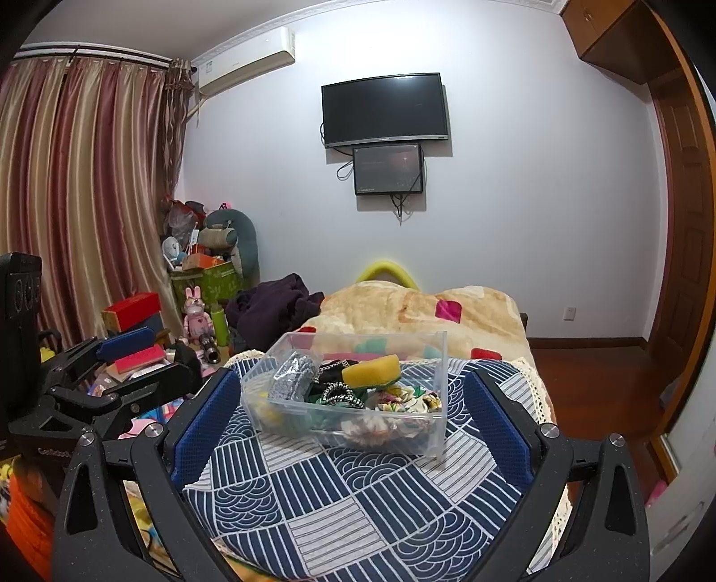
[INFO] object width the yellow sponge seen at (372, 370): 3.1 cm
[INFO] closer one (the beige blanket seen at (425, 314), the yellow sponge seen at (372, 370)): the yellow sponge
[INFO] d(the yellow sponge seen at (372, 370), the beige blanket seen at (425, 314)): 57.6 cm
[INFO] lens-to-blue-and-white patterned cloth seen at (358, 502) distance: 22.0 cm
[INFO] distance from camera to the grey sparkly cloth seen at (292, 375): 32.0 cm
